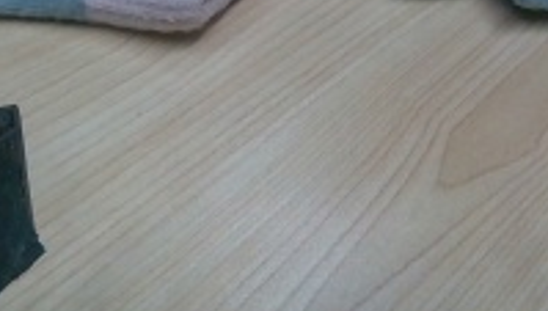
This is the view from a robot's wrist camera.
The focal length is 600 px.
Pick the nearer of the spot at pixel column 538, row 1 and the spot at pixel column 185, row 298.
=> The spot at pixel column 185, row 298
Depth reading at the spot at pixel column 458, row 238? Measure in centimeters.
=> About 15.5cm
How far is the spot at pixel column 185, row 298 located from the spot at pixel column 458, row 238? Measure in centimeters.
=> About 7.0cm
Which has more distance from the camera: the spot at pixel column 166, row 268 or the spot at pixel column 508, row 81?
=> The spot at pixel column 508, row 81
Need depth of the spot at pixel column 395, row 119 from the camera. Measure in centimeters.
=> About 18.8cm
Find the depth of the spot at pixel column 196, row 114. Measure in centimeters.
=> About 19.5cm
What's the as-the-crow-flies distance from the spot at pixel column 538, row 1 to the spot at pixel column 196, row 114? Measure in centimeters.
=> About 13.2cm
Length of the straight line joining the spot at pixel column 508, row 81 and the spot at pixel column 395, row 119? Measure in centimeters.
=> About 4.4cm
